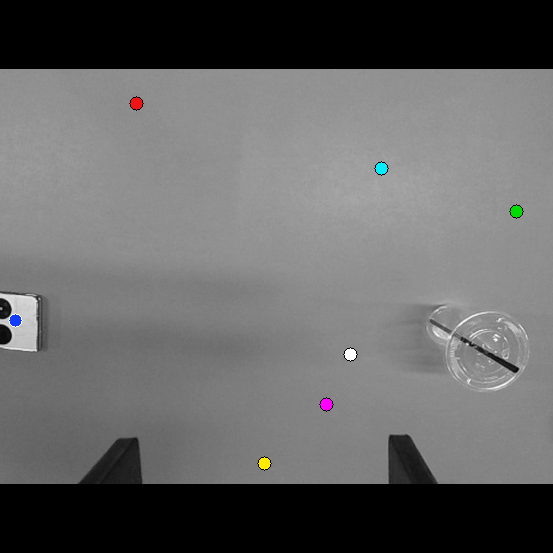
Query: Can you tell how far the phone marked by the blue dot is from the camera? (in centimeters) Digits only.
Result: 63.6
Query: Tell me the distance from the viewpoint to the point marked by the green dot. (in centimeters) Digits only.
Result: 59.3
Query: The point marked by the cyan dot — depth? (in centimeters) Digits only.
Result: 59.7
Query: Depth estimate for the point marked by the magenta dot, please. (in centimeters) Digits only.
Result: 64.4
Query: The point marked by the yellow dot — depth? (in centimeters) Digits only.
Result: 66.0
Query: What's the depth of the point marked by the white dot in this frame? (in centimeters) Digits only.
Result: 63.2
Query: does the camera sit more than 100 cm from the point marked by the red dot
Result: Nope.
